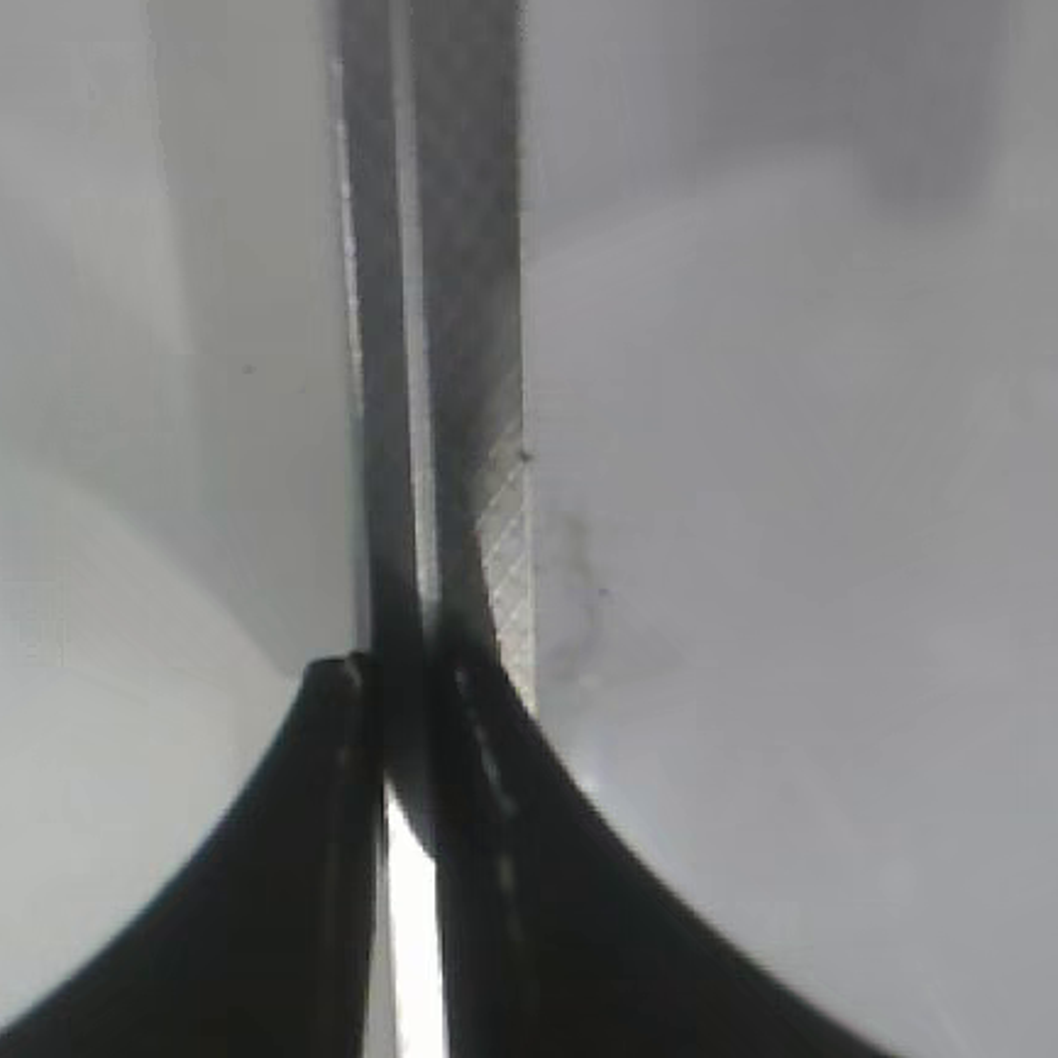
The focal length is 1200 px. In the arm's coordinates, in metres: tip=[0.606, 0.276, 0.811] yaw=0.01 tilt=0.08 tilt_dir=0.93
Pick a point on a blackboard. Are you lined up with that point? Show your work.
Blackboard: at (460, 375)
Where the gripper would land: (398, 668)
Gap right in the picture: about 0.006 m
Gap up in the picture: about 0.036 m
Picture right, in the arm's axes = (cos(yaw), sin(yaw)) = (cos(0.01), sin(0.01)) = (1.000, 0.010)
Picture up, in the arm's axes = (-sin(yaw), cos(yaw)) = (-0.010, 1.000)
Move = gap right * picture right + gap up * picture up = 0.006 * (1.000, 0.010) + 0.036 * (-0.010, 1.000) = (0.006, 0.036) m
Target = tip + move = (0.606, 0.276) + (0.006, 0.036) = (0.612, 0.312) m
Length of the move = sqrt(0.006^2 + 0.036^2) = 0.036 m
Lined up (within 0.02 m)? 0.036 >= 0.02, so no
